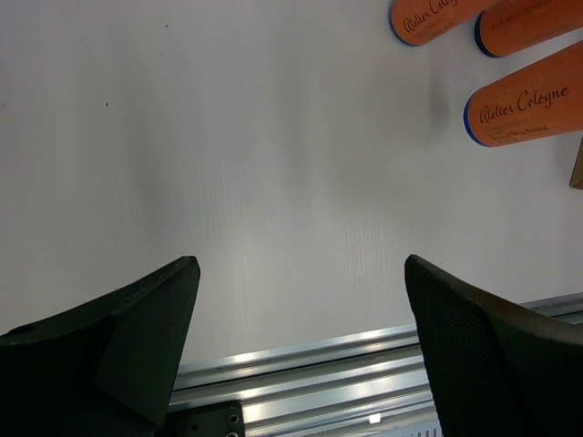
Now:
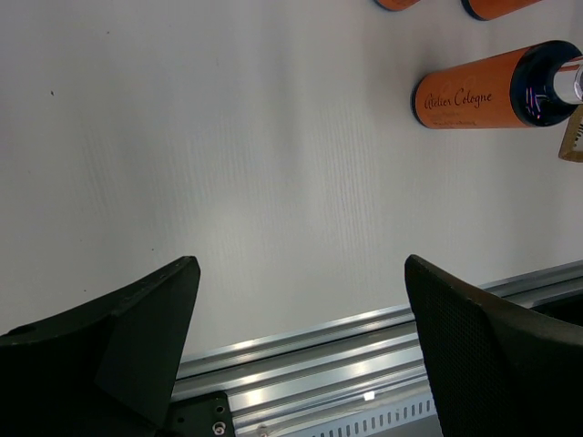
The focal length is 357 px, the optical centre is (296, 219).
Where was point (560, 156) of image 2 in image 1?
[571, 185]
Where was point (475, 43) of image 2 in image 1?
[486, 77]
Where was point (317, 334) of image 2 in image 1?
[330, 349]
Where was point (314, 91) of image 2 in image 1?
[338, 114]
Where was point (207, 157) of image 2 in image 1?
[236, 169]
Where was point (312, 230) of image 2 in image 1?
[331, 244]
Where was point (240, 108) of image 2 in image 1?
[270, 126]
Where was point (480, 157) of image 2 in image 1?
[492, 183]
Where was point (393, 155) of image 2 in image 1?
[410, 176]
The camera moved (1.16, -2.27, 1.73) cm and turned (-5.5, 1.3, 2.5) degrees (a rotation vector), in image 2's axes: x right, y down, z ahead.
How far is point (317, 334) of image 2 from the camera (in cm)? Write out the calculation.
Same point in image 1: (330, 349)
Lens distortion: small
With the camera's turn undone = (330, 349) rotated by (5.5, -1.3, -2.5) degrees = (326, 310)
Parallax in y = 310 - 334 = -24 px
Pixels from centre = 310 - 219 = 91 px
Depth = (focal length × move down - pixels from centre × move ahead) / parallax = (357 × (-2.27) - 91 × 1.73) / (-24) = (-810.39 - 157.43) / (-24) = -967.82 / (-24) = 40.3 cm
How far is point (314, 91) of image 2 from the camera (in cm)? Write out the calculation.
Same point in image 1: (338, 114)
Lens distortion: small
With the camera's turn undone = (338, 114) rotated by (5.5, -1.3, -2.5) degrees = (326, 74)
Parallax in y = 74 - 91 = -17 px
Pixels from centre = 74 - 219 = -145 px
Depth = (focal length × move down - pixels from centre × move ahead) / parallax = (357 × (-2.27) - (-145) × 1.73) / (-17) = (-810.39 - (-250.85)) / (-17) = -559.54 / (-17) = 32.9 cm
